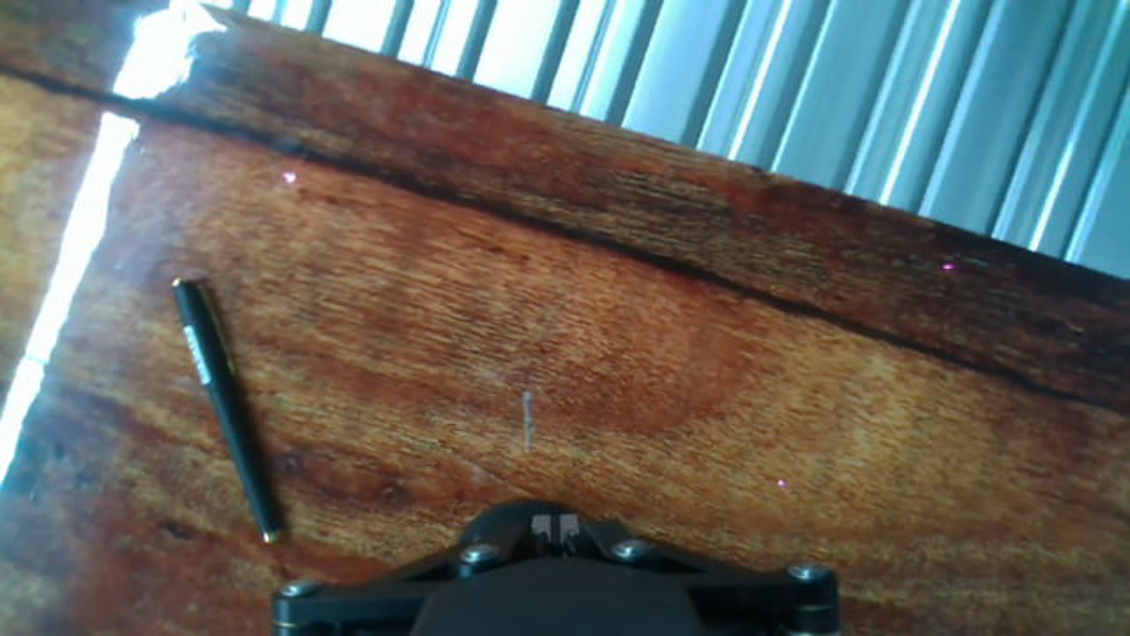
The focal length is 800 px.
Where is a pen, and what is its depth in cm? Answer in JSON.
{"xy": [202, 325], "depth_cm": 40.5}
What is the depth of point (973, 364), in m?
0.408
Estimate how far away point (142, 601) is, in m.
0.424
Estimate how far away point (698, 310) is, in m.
0.409
